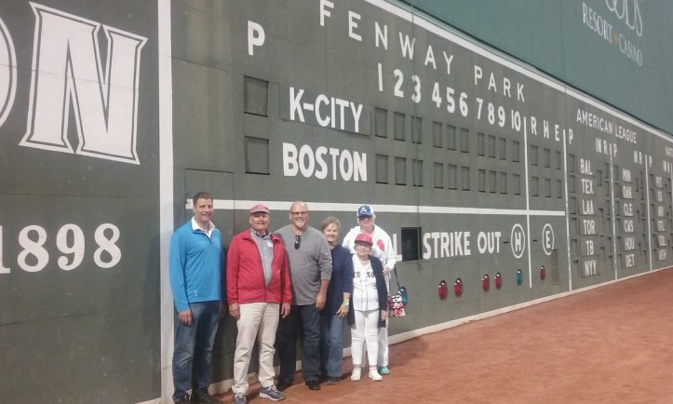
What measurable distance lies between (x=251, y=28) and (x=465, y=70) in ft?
14.9

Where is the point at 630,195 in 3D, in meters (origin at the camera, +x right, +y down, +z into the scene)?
(7.53, -0.16, 16.67)

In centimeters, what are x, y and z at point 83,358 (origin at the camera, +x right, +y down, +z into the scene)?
(-176, 109, 460)

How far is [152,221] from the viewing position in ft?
16.8

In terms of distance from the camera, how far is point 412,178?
27.6 ft

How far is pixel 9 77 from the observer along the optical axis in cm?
426

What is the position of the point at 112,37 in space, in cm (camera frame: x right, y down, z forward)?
(-167, -123, 492)

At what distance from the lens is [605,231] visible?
14702mm

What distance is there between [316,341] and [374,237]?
1.20 metres

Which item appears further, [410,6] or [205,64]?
[410,6]

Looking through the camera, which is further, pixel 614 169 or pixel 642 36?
pixel 642 36

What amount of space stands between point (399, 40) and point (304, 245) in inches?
145

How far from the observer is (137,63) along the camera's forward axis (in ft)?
16.7

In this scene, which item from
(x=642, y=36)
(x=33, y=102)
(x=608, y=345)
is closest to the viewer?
(x=33, y=102)

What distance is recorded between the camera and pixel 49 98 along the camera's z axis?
14.7 ft

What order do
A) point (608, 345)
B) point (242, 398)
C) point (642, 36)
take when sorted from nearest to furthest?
1. point (242, 398)
2. point (608, 345)
3. point (642, 36)

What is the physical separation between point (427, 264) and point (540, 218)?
4.05 m

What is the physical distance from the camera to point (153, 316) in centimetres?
511

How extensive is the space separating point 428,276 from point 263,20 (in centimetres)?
402

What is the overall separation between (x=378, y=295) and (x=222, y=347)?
1517 millimetres

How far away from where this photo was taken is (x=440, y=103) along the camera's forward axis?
9.12m

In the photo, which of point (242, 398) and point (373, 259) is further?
point (373, 259)

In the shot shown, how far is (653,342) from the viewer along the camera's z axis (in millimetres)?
7793
